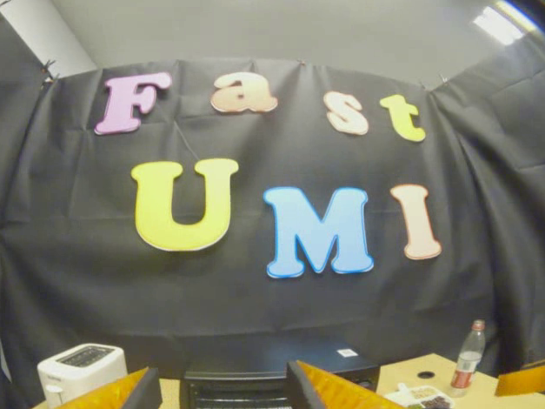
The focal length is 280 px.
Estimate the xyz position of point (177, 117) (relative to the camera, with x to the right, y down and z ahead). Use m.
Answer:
(-0.343, -0.388, 0.980)

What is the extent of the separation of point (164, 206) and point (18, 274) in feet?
1.884

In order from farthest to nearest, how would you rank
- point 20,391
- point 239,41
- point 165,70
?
point 239,41 → point 165,70 → point 20,391

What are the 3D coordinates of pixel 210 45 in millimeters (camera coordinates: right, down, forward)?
(-425, -1574, 1996)

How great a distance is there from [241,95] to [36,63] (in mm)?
1097

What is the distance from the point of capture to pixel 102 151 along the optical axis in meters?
0.859

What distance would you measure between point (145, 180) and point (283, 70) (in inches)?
34.38

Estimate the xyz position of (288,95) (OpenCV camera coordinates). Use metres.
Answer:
(0.087, -0.528, 1.109)

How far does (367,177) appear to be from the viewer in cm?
100.4

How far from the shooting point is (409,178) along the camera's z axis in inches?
40.91

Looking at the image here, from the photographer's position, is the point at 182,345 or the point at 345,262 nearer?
the point at 182,345

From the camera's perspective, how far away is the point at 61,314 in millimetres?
620

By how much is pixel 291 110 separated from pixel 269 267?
70.4cm

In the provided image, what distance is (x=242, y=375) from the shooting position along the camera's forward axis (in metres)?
0.379

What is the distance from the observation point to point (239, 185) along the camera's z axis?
904 millimetres

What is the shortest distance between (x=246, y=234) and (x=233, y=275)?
5.79 inches

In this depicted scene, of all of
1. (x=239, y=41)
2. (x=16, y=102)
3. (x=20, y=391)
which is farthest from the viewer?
(x=239, y=41)

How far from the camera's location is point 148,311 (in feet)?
2.290

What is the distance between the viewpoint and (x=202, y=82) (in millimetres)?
1081

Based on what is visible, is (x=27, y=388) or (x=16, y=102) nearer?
(x=27, y=388)

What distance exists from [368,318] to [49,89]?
5.553ft

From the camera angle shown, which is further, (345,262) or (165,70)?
(165,70)

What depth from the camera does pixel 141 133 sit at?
3.025ft
